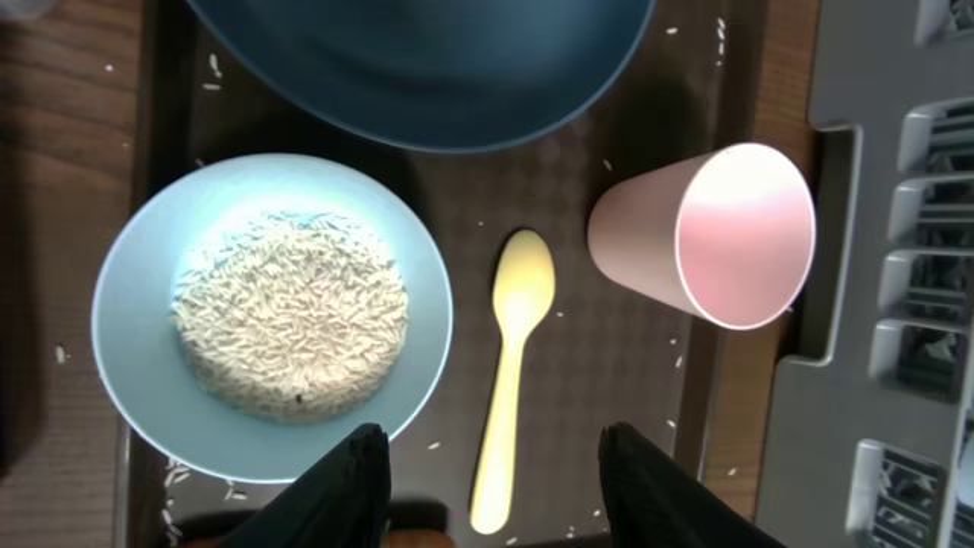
What translation of the gripper, in its own frame, lands the fingertips on the dark blue plate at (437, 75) (cm)? Number only. Count right and up and forward as positive. Answer: (-2.4, 5.5, 17.7)
Tell me how much farther the gripper must advance to line up with the pale yellow spoon. Measure in cm. Number only. Answer: 15.6
Give the depth of the pink cup relative to the camera. Measure in cm. Number only. Answer: 25.7
